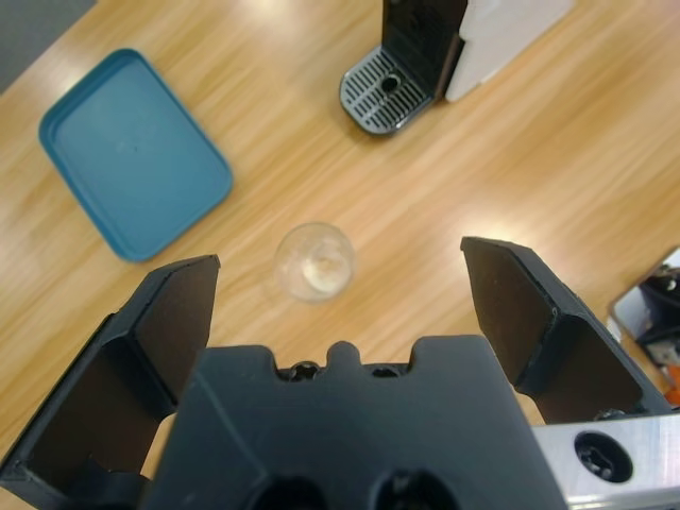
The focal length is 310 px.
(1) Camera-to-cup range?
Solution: 35.7 cm.
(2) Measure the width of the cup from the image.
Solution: 9.1 cm.
